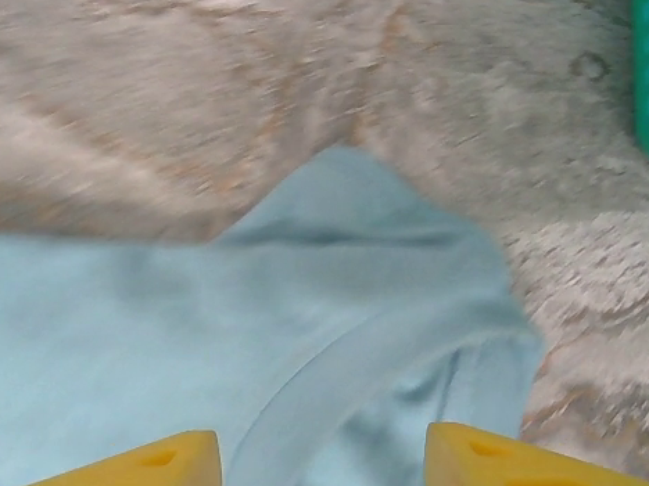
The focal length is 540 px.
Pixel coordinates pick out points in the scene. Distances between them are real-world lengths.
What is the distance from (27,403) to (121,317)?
0.035m

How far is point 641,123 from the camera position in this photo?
188 millimetres

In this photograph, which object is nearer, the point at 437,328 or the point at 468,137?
the point at 437,328

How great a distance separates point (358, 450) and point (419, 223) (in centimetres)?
7.4

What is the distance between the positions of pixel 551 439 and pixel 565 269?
0.200 ft

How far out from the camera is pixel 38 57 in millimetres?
180

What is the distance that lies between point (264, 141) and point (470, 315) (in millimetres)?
89

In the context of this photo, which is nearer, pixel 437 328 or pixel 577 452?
pixel 437 328

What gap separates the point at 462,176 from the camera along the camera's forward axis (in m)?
0.193

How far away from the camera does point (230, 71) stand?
18.6cm

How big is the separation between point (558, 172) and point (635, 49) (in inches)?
2.00

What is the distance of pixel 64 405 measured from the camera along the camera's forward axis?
0.152 metres

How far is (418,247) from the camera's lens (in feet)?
0.565

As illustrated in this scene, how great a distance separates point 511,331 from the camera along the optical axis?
16.8 centimetres

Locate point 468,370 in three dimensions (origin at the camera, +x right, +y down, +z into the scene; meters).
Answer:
(0.045, 0.040, 0.172)

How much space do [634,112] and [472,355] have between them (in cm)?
11.1

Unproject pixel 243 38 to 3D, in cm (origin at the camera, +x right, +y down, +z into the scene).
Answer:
(-2.8, -7.1, 18.7)

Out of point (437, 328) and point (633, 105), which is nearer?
point (437, 328)

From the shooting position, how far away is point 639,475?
0.641 feet

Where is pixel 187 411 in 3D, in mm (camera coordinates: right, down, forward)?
(-39, 49, 154)

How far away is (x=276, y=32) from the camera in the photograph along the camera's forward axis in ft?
0.617
